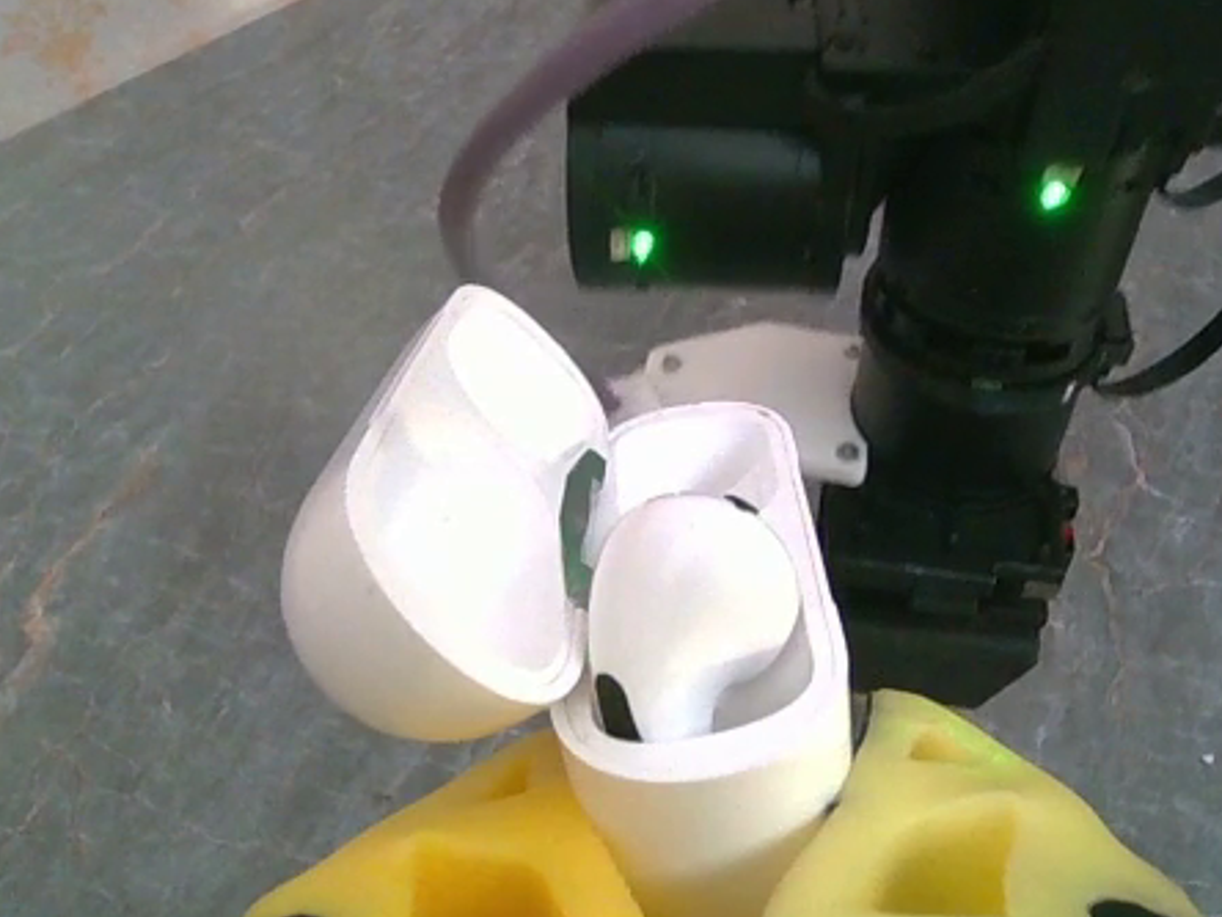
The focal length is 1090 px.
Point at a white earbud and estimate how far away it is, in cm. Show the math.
Location: (692, 582)
Endpoints: (590, 619), (796, 619)
Apparent size = 796 − 590 = 206 px
True size ≈ 1.4 cm
Depth = focal length × true size / apparent size = 1090 × 1.4 / 206 = 7.4 cm
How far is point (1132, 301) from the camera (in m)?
0.510
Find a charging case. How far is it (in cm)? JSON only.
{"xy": [441, 554], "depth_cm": 7.2}
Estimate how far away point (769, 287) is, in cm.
23.5
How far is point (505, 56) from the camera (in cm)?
63.1
